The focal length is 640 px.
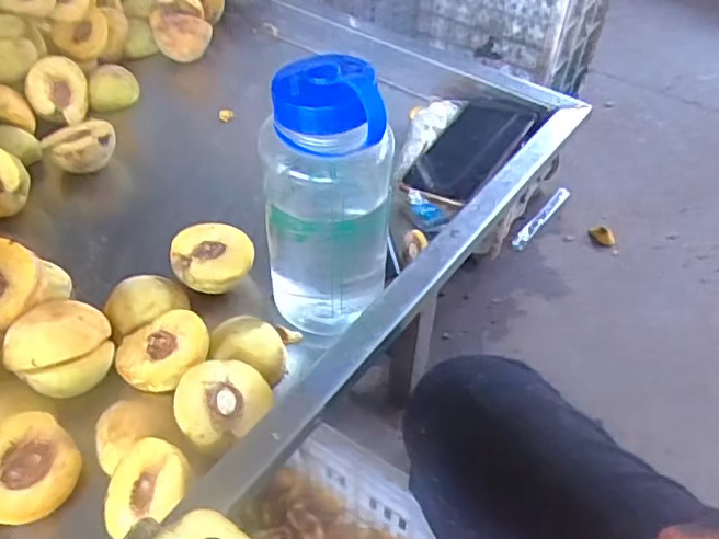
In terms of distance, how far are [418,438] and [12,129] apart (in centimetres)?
51.4

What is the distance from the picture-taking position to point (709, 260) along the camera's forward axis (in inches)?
44.10

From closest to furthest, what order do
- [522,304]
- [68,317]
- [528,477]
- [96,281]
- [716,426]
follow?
[528,477]
[68,317]
[96,281]
[716,426]
[522,304]

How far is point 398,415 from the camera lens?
2.993 ft

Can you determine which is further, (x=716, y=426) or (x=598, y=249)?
(x=598, y=249)

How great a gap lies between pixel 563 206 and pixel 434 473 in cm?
86.2

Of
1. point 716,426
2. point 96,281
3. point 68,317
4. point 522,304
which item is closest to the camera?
point 68,317

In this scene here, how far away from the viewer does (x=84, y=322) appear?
466 millimetres

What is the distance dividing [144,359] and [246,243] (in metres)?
0.13

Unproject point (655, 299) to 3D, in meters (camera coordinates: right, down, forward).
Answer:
(0.482, 0.049, 1.049)

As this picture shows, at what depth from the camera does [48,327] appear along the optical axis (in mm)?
454

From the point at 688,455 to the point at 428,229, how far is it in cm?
56.4

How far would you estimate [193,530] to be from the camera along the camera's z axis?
293mm

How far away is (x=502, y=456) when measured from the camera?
420mm

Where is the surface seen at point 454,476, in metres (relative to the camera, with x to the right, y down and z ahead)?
(0.063, 0.138, 0.430)

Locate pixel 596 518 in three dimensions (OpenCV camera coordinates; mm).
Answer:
(149, 157, 405)

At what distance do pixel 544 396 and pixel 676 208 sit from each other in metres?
0.91

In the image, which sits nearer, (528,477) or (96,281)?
(528,477)

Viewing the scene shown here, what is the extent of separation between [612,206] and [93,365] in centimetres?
101.4

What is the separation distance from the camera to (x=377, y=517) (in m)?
0.64

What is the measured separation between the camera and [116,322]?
49.8 cm

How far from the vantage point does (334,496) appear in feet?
2.21

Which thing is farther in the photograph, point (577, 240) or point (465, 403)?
point (577, 240)
